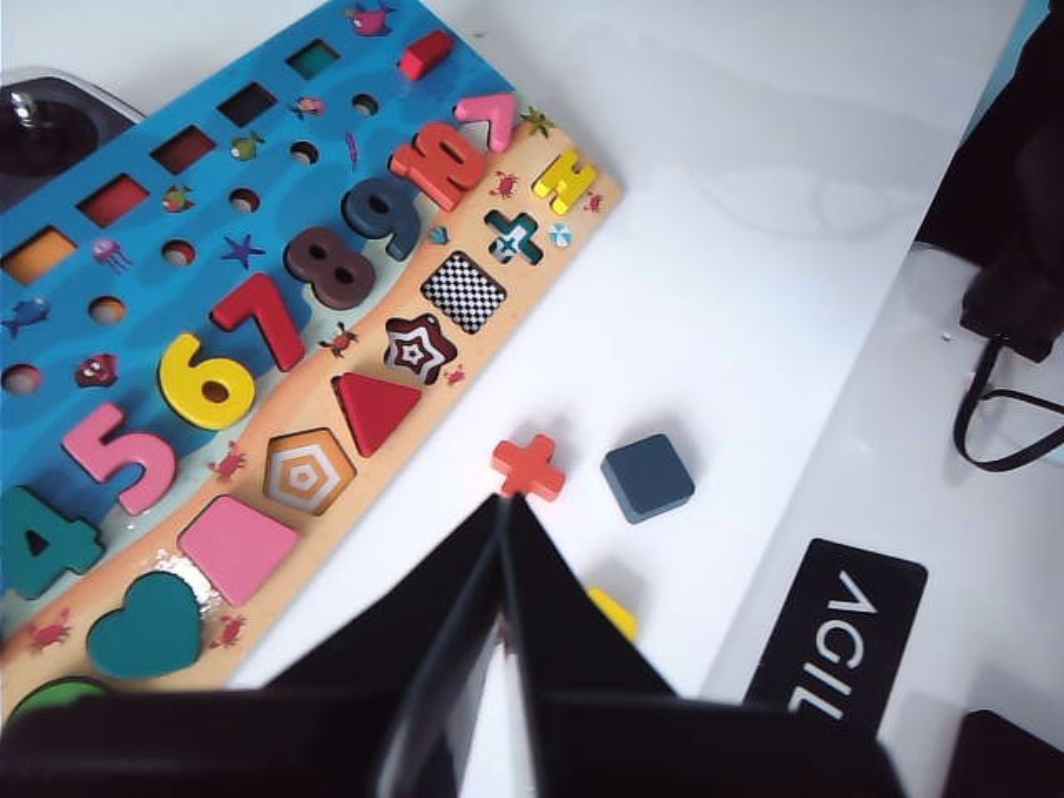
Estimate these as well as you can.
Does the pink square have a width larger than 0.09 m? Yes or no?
no
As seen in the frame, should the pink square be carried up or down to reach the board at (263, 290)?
up
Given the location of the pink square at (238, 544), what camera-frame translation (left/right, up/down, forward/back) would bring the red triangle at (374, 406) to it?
0.050 m to the left, then 0.061 m down, then 0.042 m back
